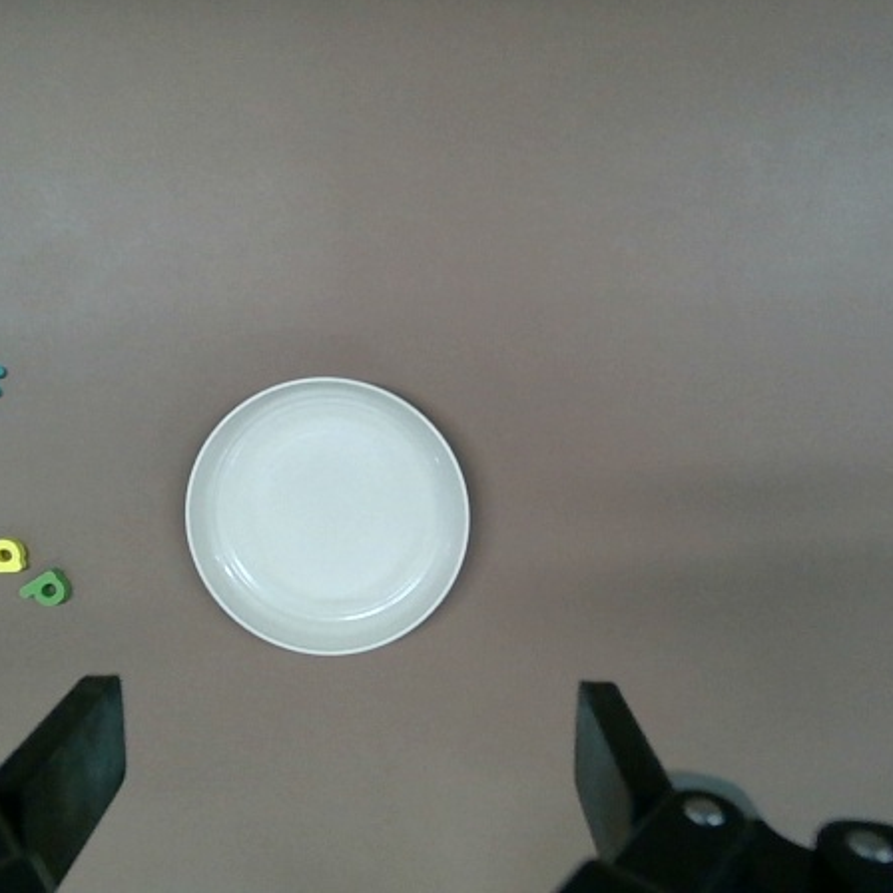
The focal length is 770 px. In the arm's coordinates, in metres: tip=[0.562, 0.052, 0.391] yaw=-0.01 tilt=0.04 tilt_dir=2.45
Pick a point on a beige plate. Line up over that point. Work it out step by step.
Beige plate: at (327, 515)
Going straight down, the gripper lands at: (406, 455)
Offset right in the image ~ -0.057 m
Offset up in the image ~ -0.045 m
Image right, in the arm's axes = (cos(yaw), sin(yaw)) = (cos(-0.01), sin(-0.01)) = (1.000, -0.010)
Image up, in the arm's axes = (-sin(yaw), cos(yaw)) = (0.010, 1.000)
Move = offset right * image right + offset up * image up = -0.057 * (1.000, -0.010) + (-0.045) * (0.010, 1.000) = (-0.057, -0.044) m
Target = tip + move = (0.562, 0.052) + (-0.057, -0.044) = (0.505, 0.008) m
Distance to move = sqrt((-0.057)**2 + (-0.044)**2) = 0.072 m
Already lined up (within 0.02 m)? 0.072 >= 0.02, so no
